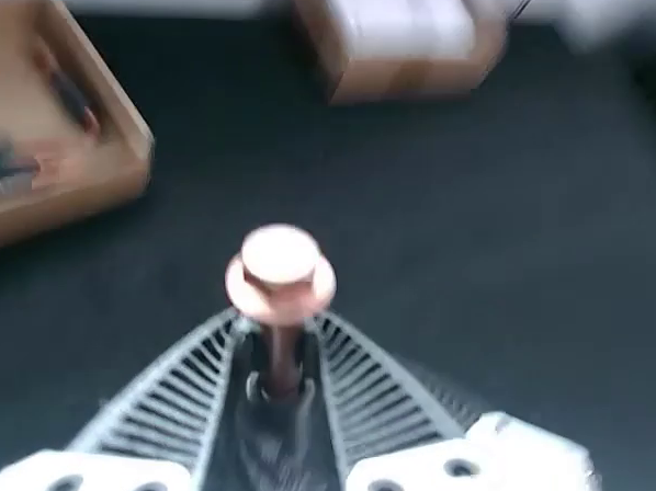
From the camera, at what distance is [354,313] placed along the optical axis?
336mm

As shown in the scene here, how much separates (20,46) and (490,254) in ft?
1.20

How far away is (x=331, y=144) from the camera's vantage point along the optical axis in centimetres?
38.5

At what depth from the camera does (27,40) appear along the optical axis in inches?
12.53

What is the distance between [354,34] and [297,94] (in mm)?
74

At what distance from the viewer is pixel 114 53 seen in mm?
342

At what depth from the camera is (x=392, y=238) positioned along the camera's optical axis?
37.2 centimetres

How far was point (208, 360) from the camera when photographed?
98 mm

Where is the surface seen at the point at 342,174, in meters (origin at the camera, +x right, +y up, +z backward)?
(0.011, 0.054, -0.378)

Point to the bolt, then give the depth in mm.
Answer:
(279, 271), 101 mm

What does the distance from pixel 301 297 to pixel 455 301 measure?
28.8cm

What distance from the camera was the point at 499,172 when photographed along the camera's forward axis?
0.45 metres

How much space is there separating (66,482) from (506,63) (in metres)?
0.55

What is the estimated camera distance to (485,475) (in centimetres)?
7.4

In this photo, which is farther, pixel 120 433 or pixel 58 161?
pixel 58 161

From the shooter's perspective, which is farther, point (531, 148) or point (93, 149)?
point (531, 148)

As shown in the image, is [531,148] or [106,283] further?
[531,148]

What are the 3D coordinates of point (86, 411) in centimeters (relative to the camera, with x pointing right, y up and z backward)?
(-12.3, -8.4, -25.3)
